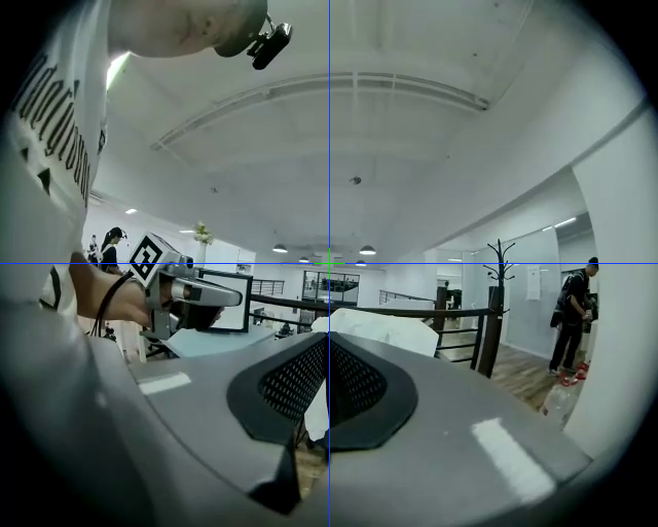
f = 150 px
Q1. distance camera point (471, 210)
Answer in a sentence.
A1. Point (471, 210) has a depth from the camera of 1.7 meters.

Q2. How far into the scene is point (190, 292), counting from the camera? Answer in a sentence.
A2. Point (190, 292) appears at a camera distance of 0.2 meters.

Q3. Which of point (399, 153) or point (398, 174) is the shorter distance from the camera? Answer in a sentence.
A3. Between point (398, 174) and point (399, 153), the nearer to the camera turns out to be point (399, 153).

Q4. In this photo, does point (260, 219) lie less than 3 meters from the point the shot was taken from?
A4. no

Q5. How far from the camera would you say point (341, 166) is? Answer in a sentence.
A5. The distance between the lens and point (341, 166) is 3.0 meters.

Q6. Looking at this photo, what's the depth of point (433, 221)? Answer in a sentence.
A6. The depth of point (433, 221) is 2.9 meters.

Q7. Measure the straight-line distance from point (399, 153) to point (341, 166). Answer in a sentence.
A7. Going straight from point (399, 153) to point (341, 166) covers 1.2 meters.

